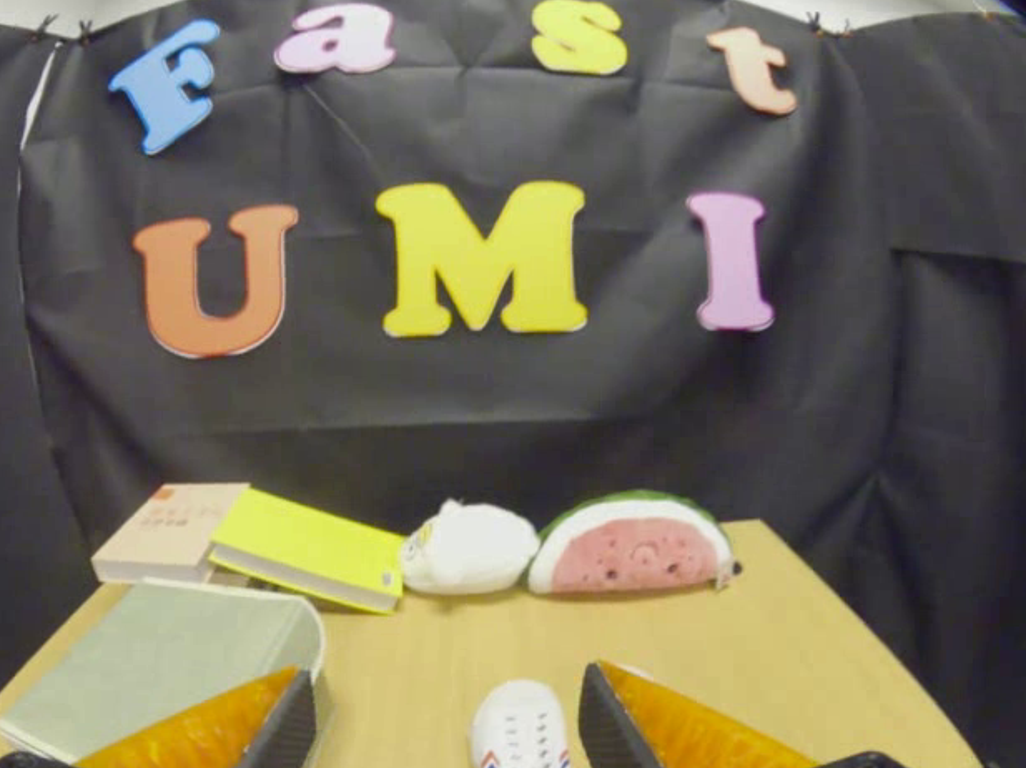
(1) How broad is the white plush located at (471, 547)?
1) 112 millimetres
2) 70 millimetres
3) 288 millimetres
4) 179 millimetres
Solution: 4) 179 millimetres
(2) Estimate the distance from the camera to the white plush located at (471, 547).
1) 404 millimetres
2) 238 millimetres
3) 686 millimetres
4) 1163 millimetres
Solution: 3) 686 millimetres
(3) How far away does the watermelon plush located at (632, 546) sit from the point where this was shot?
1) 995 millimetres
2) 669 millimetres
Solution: 2) 669 millimetres
